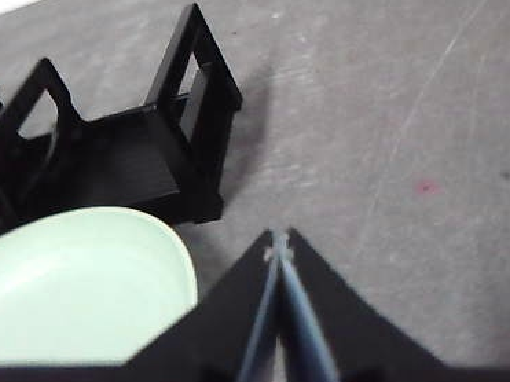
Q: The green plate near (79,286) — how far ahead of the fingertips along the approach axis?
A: Approximately 0.155m
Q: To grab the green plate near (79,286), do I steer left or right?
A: Left
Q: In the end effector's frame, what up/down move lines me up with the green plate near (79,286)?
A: Down: 0.122m
